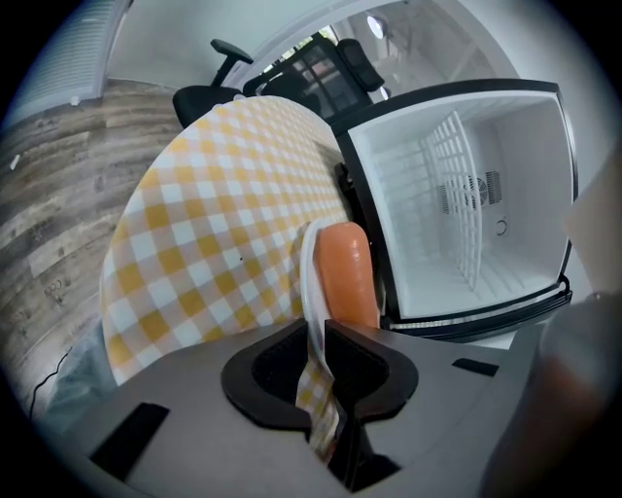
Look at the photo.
Q1. What's the depth to the surface at column 223, row 160? (Unit: cm)
A1. Maybe 8 centimeters.

Q2. So how far away from us is the surface at column 231, row 147 in this picture? (Unit: cm)
A2. 9 centimeters, roughly.

Q3. Depth of the surface at column 289, row 192 from the viewer? (Unit: cm)
A3. It's about 13 centimeters away.

